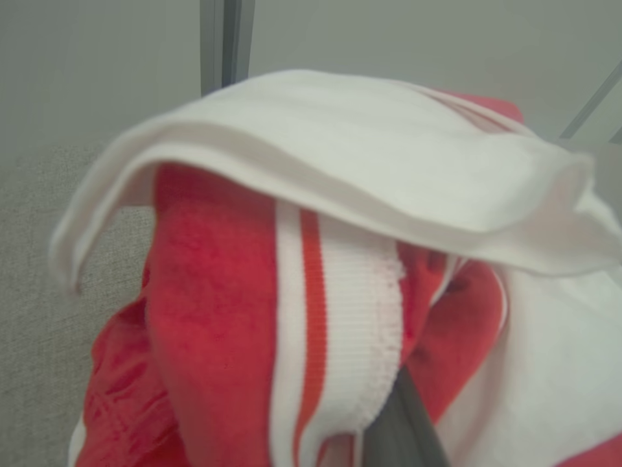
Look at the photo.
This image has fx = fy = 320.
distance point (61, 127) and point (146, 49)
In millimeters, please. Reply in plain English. About 162 mm apart.
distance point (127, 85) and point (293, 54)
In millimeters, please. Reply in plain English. About 235 mm apart.
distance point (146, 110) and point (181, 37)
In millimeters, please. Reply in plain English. About 114 mm apart.
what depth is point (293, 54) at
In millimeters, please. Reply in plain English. Roughly 498 mm.
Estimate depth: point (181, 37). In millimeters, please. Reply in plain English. 435 mm.
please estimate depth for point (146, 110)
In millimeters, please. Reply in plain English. 482 mm from the camera.
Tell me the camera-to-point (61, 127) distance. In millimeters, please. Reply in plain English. About 456 mm.
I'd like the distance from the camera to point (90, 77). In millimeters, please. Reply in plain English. 429 mm from the camera.
